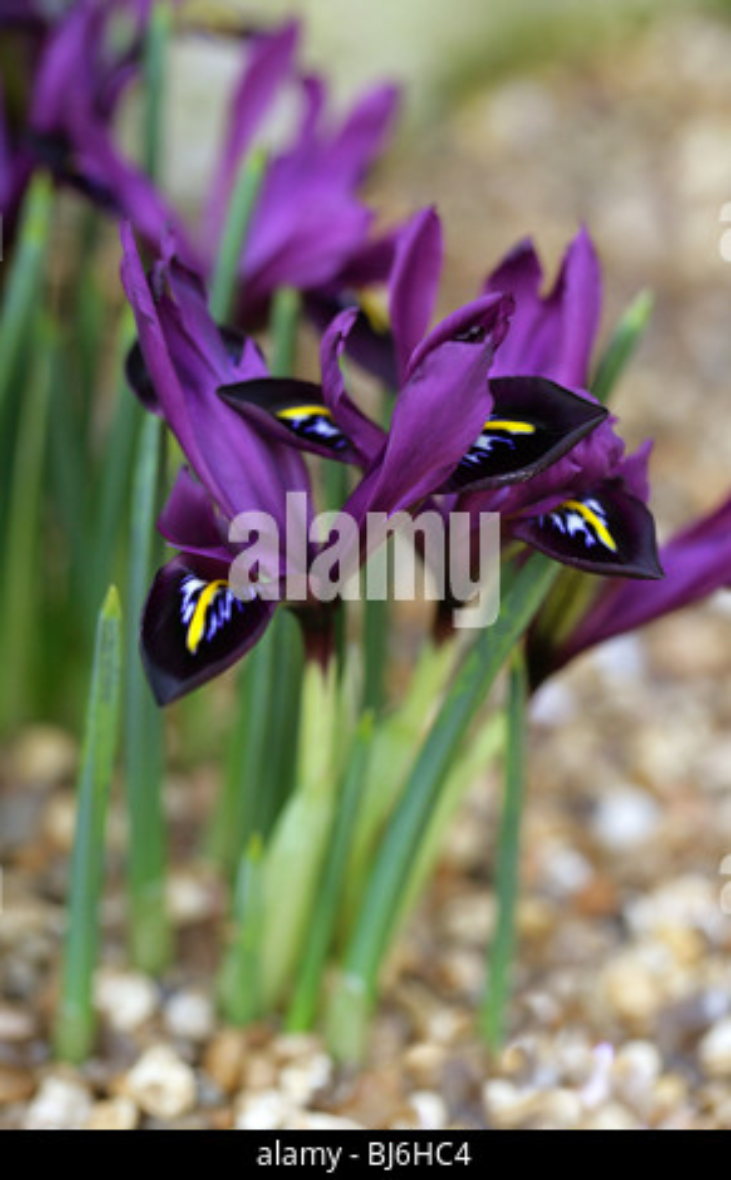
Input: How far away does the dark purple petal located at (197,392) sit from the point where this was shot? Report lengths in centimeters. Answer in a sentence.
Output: In camera coordinates, the dark purple petal located at (197,392) has a depth of 35 cm.
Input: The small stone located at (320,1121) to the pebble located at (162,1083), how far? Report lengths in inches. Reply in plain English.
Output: Straight-line distance, the small stone located at (320,1121) to the pebble located at (162,1083): 1 in.
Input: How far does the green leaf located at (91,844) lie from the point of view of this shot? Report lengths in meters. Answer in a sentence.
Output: Looking through the camera, the green leaf located at (91,844) is about 0.38 m away.
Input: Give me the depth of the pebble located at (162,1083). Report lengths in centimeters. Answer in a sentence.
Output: From the lens, the pebble located at (162,1083) is about 40 cm away.
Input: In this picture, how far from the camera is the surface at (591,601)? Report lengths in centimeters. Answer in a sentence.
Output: The camera is separated from the surface at (591,601) by 37 cm.
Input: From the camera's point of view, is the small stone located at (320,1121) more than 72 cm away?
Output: no
